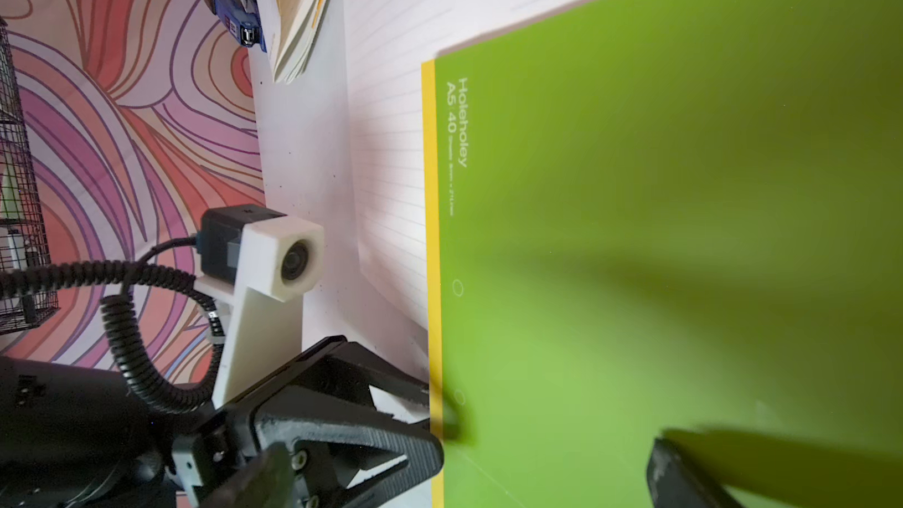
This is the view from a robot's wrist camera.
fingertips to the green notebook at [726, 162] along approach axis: 15 millimeters
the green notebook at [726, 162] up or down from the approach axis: Up
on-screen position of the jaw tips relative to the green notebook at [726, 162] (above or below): Below
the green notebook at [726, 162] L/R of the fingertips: Right
